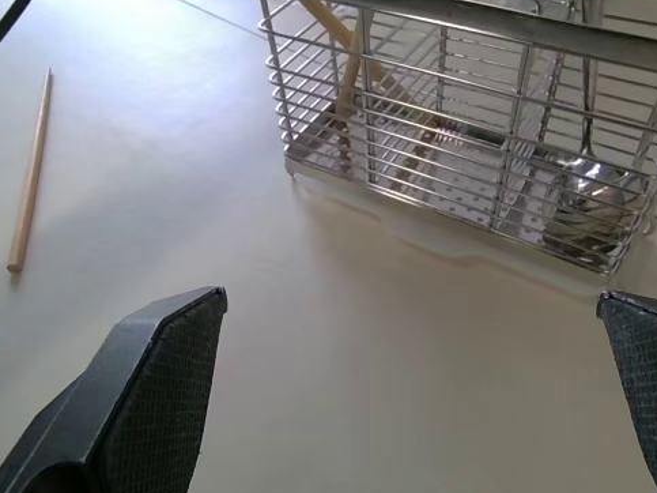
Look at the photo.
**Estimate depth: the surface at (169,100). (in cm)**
45.0 cm.

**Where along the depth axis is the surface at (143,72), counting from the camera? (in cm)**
48.7 cm.

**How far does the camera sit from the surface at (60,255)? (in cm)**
33.2 cm.

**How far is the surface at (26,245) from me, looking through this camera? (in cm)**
34.1 cm.

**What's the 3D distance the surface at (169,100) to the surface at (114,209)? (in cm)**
13.3 cm.

